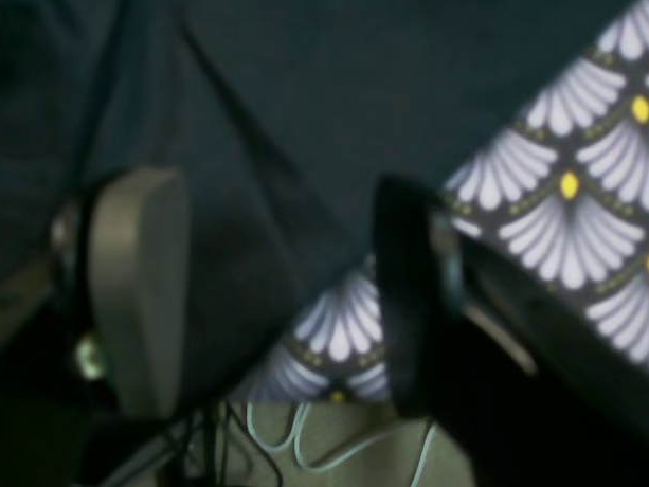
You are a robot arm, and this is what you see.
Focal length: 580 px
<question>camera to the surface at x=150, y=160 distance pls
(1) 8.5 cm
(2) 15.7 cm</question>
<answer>2</answer>
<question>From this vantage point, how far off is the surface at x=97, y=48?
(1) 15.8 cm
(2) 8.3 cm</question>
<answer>1</answer>
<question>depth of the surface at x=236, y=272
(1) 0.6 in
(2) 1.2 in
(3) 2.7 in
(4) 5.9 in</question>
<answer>4</answer>
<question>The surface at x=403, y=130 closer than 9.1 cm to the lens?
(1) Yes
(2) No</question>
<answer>2</answer>
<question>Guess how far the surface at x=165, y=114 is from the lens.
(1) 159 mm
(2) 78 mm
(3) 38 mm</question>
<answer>1</answer>
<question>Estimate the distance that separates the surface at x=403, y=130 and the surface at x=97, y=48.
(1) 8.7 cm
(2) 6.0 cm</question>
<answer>1</answer>
